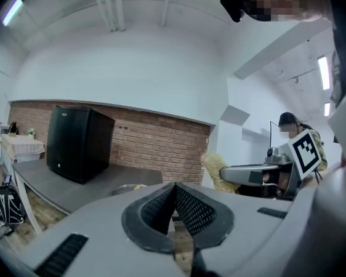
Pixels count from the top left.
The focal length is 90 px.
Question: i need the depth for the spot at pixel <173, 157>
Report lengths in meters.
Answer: Around 1.117 m.

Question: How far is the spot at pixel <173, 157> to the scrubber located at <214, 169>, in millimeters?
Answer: Around 960 mm.

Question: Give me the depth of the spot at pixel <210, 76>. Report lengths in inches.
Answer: Around 44.0 in.

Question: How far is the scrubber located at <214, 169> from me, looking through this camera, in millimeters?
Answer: Around 176 mm.

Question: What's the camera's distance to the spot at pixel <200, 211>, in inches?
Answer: Around 2.4 in.

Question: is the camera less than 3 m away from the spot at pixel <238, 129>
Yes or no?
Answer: Yes.

